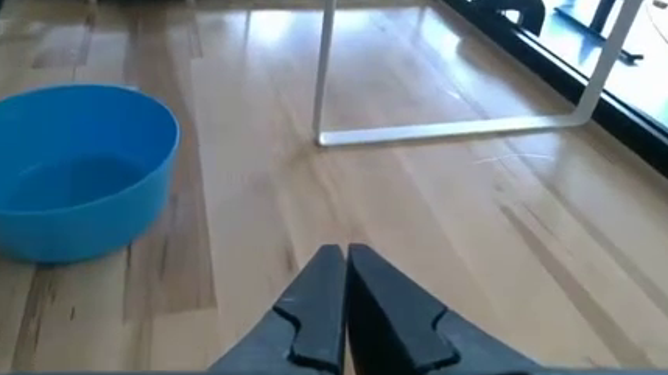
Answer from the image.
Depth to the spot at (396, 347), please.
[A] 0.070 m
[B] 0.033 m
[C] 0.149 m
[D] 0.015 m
[A]
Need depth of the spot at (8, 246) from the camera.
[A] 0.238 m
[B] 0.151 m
[A]
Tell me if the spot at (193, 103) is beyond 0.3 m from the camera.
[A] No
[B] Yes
[B]
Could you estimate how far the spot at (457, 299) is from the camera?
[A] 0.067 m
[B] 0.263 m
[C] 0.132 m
[B]
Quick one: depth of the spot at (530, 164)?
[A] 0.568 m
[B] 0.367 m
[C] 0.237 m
[B]
